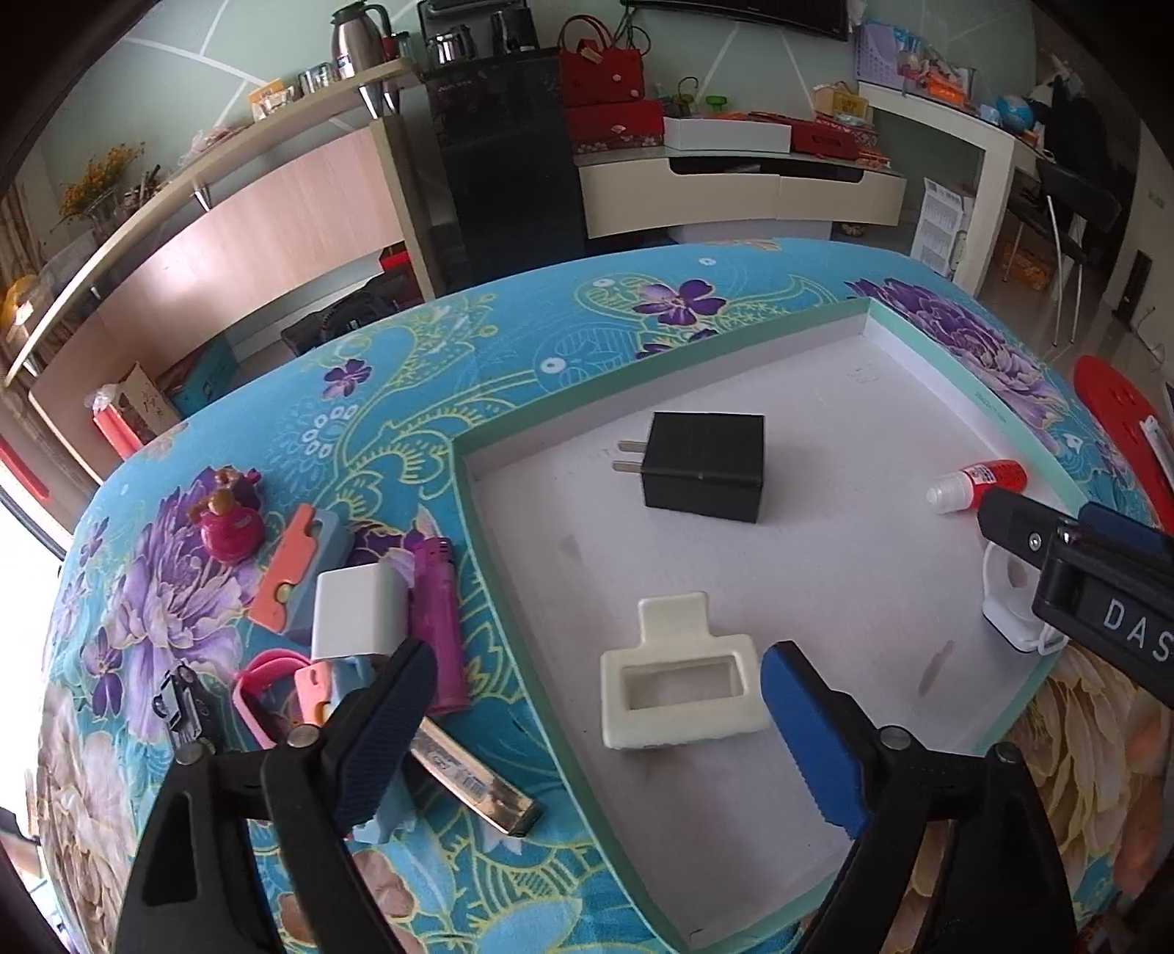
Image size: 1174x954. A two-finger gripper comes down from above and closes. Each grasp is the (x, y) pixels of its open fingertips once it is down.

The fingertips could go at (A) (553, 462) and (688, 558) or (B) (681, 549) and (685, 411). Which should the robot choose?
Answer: B

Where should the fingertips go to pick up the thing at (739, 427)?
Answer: [[667, 549], [691, 409]]

